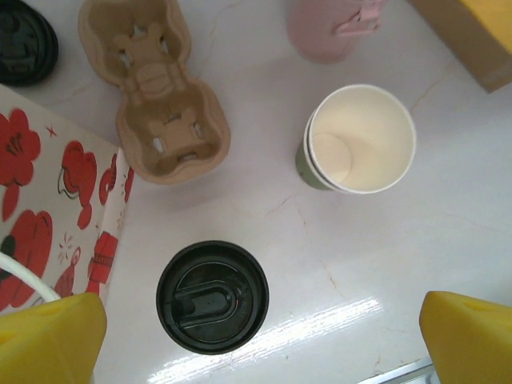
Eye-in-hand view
Sharing only one half of the picture, right or left, which half would mostly show the lidless cup at (360, 140)?
Answer: Right
To bring the takeout coffee at (212, 297) horizontally closer to the lidless cup at (360, 140), is moving it rightward in the image the wrong way?
Answer: No
